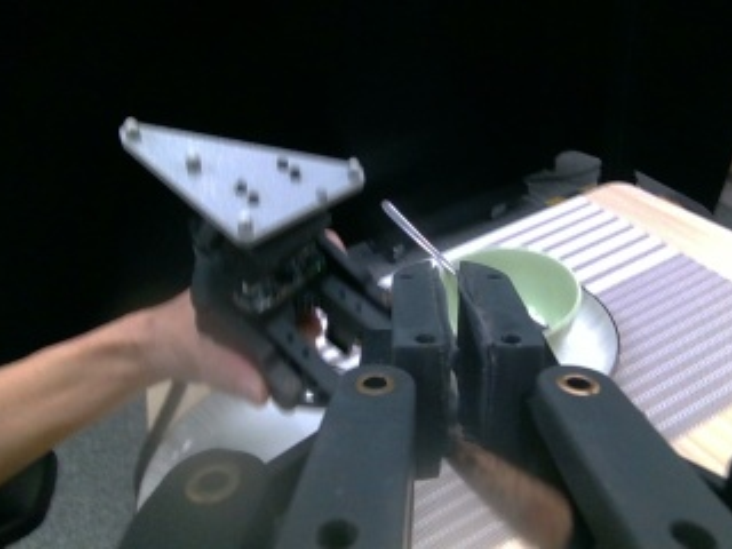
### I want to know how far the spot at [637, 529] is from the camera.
4.5 cm

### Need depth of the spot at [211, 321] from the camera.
22.4 cm

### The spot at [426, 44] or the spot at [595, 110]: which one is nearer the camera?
the spot at [426, 44]

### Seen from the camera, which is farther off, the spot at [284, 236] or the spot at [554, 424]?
the spot at [284, 236]

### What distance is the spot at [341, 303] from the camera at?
23.7 cm

